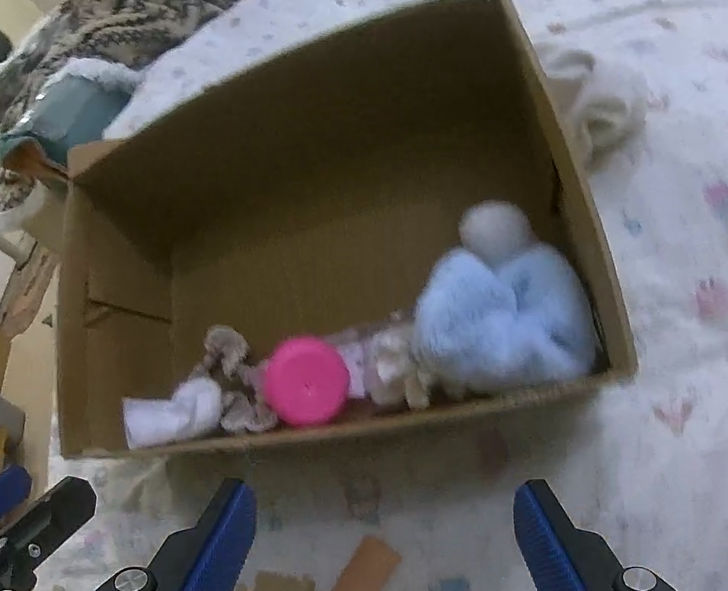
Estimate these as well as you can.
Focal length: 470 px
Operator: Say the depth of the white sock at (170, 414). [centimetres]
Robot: Around 24.8 centimetres.
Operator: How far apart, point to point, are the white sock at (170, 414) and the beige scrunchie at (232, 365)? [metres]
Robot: About 0.048 metres apart.
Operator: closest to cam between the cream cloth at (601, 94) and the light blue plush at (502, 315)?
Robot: The light blue plush is closer.
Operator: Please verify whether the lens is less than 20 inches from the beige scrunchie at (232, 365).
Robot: yes
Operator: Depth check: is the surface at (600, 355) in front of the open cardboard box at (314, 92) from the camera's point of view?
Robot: yes
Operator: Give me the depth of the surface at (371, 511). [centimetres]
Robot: Looks like 21.3 centimetres.
